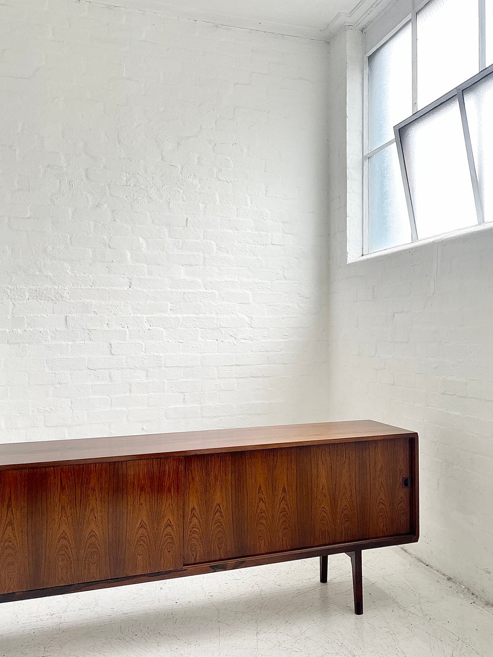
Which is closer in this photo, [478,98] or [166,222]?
[478,98]

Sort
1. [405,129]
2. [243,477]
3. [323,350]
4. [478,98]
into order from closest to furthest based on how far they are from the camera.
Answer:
[243,477] → [478,98] → [405,129] → [323,350]

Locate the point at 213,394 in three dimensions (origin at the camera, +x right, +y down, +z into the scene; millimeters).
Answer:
(-205, 415, 3379)

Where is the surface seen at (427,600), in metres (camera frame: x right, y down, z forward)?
(0.78, 1.18, 2.33)

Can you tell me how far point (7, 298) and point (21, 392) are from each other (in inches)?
21.2

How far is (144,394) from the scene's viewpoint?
325 cm

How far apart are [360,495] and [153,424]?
1472mm

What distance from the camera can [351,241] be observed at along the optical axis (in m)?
3.45

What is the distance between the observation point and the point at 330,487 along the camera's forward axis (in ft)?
7.18

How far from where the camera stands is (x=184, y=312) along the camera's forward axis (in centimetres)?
332

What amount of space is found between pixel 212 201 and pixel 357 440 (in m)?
1.85

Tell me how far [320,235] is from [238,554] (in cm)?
224

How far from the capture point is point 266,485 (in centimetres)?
211

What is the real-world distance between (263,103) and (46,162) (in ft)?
4.62

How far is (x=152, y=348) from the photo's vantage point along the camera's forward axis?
3.26m

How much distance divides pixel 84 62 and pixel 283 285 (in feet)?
5.87

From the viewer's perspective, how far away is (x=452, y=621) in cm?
215

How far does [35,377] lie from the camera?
3.07m

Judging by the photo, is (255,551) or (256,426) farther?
(256,426)

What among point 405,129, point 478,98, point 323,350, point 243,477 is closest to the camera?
point 243,477

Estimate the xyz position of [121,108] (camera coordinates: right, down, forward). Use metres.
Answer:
(-0.75, -1.32, 3.21)

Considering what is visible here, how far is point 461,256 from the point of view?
244 centimetres
